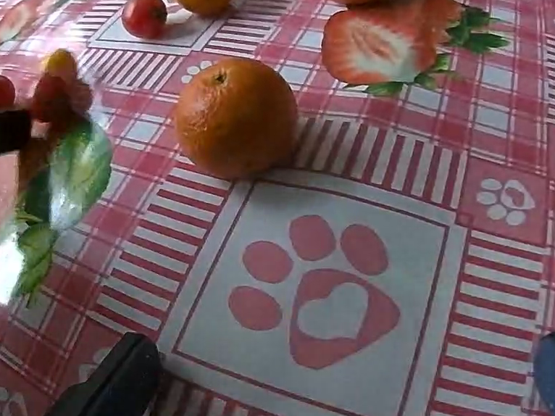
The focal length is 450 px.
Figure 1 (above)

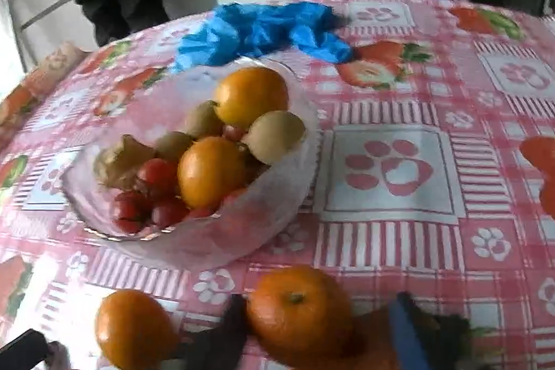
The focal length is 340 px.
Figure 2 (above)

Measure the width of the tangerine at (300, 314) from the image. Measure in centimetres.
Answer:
about 3.6 centimeters
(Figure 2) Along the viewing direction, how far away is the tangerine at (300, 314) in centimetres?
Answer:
about 10.5 centimeters
